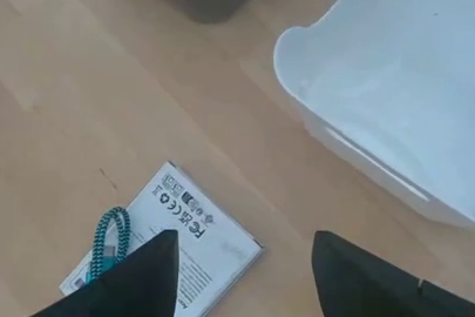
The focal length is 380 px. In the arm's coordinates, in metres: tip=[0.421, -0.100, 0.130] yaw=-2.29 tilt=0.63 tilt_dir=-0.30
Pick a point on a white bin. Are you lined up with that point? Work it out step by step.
White bin: pixel (446, 96)
Spot straight below the gripper: (290, 262)
Error right in the picture ~ 0.096 m
Error up in the picture ~ 0.095 m
Picture right, in the arm's axes = (cos(yaw), sin(yaw)) = (cos(-2.29), sin(-2.29)) = (-0.659, -0.752)
Picture up, in the arm's axes = (-sin(yaw), cos(yaw)) = (0.752, -0.659)
Move = error right * picture right + error up * picture up = 0.096 * (-0.659, -0.752) + 0.095 * (0.752, -0.659) = (0.008, -0.135) m
Target = tip + move = (0.421, -0.100) + (0.008, -0.135) = (0.429, -0.235) m
Length of the move = sqrt(0.008**2 + (-0.135)**2) = 0.135 m
Lined up (within 0.02 m)? 0.135 >= 0.02, so no
